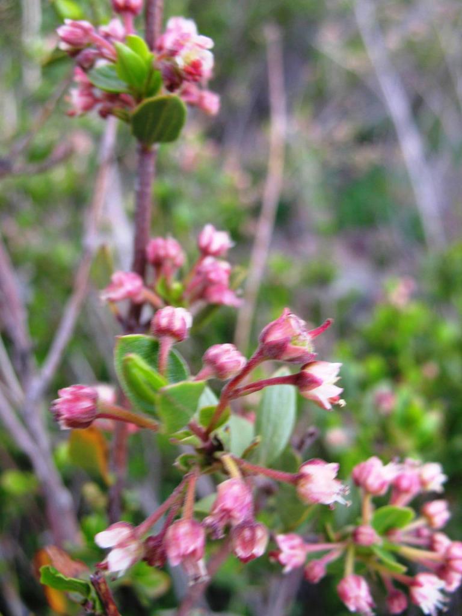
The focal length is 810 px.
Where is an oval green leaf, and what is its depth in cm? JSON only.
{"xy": [159, 120], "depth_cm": 14.1}
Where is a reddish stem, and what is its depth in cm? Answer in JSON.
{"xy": [266, 471], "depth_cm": 13.0}
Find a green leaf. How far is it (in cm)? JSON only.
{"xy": [276, 419], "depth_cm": 15.6}
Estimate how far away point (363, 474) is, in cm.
15.8
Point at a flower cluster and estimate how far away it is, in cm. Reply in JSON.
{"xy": [129, 71], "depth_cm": 13.8}
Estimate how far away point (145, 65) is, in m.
0.139
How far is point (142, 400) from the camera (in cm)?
12.7
